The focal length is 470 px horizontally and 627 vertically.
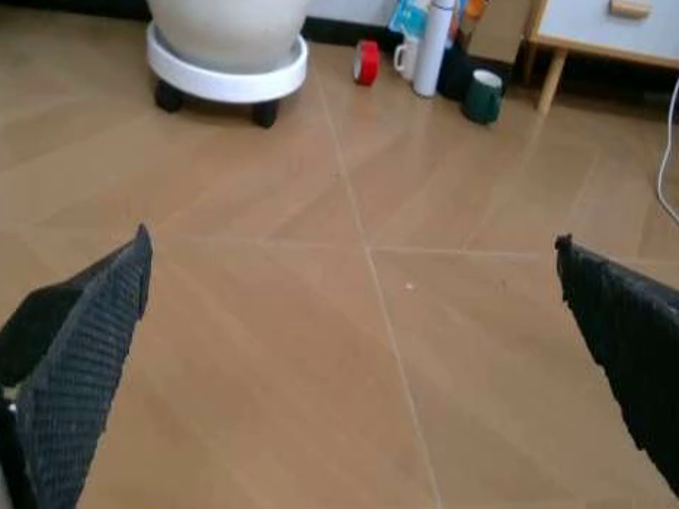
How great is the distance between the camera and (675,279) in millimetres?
1034

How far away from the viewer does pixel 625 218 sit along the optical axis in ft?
3.809

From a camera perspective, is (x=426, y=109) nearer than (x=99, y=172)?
No

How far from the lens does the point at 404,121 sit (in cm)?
128.0

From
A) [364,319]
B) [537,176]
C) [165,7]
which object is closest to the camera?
[364,319]

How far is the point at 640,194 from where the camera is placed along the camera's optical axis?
1268 mm

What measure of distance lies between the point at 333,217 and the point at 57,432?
867 mm

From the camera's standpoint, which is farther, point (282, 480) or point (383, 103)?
point (383, 103)

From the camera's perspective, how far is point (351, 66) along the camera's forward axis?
147.0 cm

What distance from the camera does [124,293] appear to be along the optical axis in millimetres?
98

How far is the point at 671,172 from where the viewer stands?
1379 millimetres

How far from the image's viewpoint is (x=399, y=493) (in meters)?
0.592

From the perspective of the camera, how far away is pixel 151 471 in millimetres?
537

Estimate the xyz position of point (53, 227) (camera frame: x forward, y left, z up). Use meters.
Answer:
(0.754, 0.487, 0.034)

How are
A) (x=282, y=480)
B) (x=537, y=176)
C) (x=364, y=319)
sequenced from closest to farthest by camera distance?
(x=282, y=480) < (x=364, y=319) < (x=537, y=176)

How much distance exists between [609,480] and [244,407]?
509 millimetres

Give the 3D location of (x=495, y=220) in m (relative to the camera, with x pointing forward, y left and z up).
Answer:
(1.047, -0.338, 0.056)

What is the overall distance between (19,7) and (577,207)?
5.234 ft

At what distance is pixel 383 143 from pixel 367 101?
0.187 metres

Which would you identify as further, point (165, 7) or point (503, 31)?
point (503, 31)

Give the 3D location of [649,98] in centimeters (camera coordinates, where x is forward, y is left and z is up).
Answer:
(178.7, -113.8, 43.3)

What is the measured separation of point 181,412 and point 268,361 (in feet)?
0.445

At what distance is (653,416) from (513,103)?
1.534 meters
